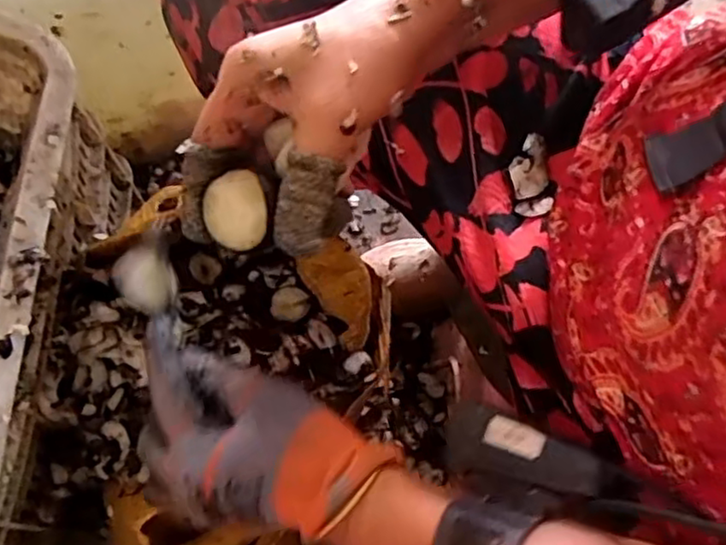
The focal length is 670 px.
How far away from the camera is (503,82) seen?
401 millimetres

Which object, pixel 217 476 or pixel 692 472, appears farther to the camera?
pixel 217 476

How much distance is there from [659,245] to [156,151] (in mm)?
623

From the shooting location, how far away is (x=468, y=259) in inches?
15.39

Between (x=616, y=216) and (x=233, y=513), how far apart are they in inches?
8.67

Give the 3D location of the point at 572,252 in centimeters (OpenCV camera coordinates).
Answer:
(9.7, -0.9, 31.9)

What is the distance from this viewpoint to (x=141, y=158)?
2.551ft

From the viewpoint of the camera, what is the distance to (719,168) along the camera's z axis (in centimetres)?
26.0

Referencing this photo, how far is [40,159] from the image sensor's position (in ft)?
1.298

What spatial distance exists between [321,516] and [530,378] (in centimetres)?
13.9

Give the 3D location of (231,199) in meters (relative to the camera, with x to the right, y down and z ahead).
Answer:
(-0.059, -0.033, 0.299)

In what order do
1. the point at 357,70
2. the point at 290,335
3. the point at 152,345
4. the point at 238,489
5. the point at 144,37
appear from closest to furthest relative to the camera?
the point at 357,70
the point at 238,489
the point at 152,345
the point at 290,335
the point at 144,37

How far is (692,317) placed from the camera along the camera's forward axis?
25.4cm

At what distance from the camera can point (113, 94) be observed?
25.71 inches

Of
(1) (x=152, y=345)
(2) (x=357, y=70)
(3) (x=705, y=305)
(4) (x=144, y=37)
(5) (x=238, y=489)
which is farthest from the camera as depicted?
(4) (x=144, y=37)

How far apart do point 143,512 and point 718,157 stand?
15.51 inches

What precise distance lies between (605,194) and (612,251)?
0.030 metres

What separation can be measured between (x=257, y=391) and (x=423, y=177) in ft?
0.553

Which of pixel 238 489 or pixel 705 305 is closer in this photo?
pixel 705 305

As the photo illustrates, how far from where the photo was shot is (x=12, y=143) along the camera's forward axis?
1.676 ft

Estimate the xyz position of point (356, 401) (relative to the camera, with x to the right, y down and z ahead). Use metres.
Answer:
(-0.006, 0.106, 0.550)

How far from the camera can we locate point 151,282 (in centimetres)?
35.6

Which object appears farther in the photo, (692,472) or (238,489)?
(238,489)
